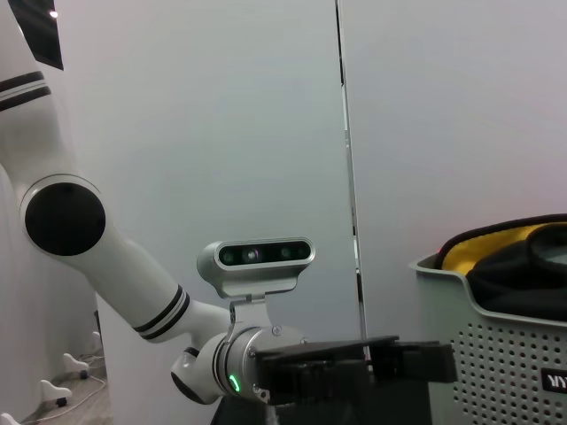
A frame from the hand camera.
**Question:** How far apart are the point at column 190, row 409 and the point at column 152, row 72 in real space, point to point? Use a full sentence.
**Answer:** The distance from the point at column 190, row 409 to the point at column 152, row 72 is 20.2 inches.

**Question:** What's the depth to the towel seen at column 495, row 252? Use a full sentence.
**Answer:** Measured from the camera, the towel seen at column 495, row 252 is 22.7 inches away.

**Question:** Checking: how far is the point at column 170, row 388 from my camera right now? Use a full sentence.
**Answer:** The camera is separated from the point at column 170, row 388 by 32.6 inches.

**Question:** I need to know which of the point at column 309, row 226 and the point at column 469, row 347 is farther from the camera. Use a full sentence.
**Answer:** From the camera's viewpoint, the farther of the point at column 309, row 226 and the point at column 469, row 347 is the point at column 309, row 226.

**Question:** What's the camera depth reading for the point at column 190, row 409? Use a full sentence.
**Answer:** The image puts the point at column 190, row 409 at a depth of 32.7 inches.

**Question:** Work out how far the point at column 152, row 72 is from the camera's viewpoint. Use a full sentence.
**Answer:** From the lens, the point at column 152, row 72 is about 31.0 inches away.

